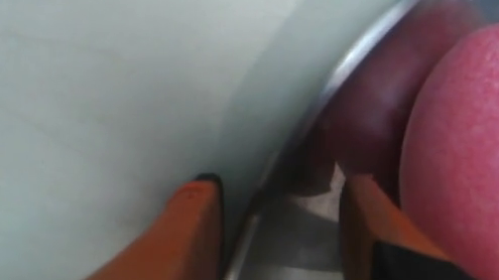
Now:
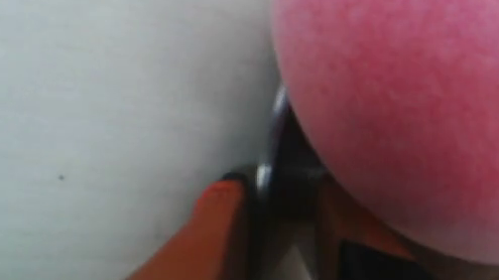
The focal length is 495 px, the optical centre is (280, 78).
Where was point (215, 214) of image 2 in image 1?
on the gripper
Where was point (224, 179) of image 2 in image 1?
on the gripper
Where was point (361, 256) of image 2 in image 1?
on the gripper
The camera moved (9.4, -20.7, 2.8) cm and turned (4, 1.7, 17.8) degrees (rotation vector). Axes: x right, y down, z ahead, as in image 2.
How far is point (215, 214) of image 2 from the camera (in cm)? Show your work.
Match in image 1: it moves with the camera, so can't triangulate
Estimated depth ≈ 9.4 cm
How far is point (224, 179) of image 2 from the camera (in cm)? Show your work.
Match in image 1: it moves with the camera, so can't triangulate
Estimated depth ≈ 11.1 cm
